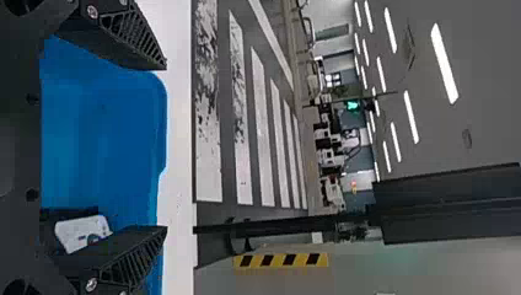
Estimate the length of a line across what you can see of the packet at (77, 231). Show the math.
Physical size ≈ 4.9 cm
Edge pixels: (59, 239), (106, 220)
Apparent size = √((106 - 59)² + (239 - 220)²) = 51 px
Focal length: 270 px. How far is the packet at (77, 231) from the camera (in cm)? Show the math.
Depth = focal length · physical size / apparent size = 270 · 4.9 / 51 = 25.9 cm
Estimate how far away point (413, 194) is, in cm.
137.5
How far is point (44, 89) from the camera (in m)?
0.275
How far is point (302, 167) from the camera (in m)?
6.472
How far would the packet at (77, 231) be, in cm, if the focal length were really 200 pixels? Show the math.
Depth = focal length · physical size / apparent size = 200 · 4.9 / 51 = 19.2 cm
